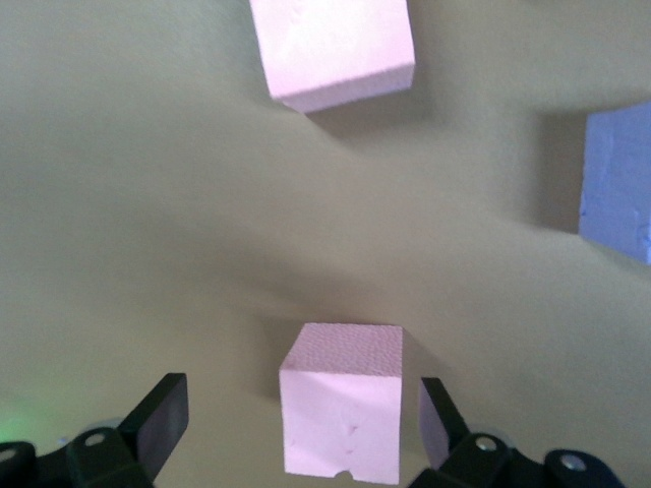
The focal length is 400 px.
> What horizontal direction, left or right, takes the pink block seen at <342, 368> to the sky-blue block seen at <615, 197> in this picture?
Right
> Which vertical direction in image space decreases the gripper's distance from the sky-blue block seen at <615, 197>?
Up
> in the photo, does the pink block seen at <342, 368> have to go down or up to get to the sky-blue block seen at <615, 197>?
Up
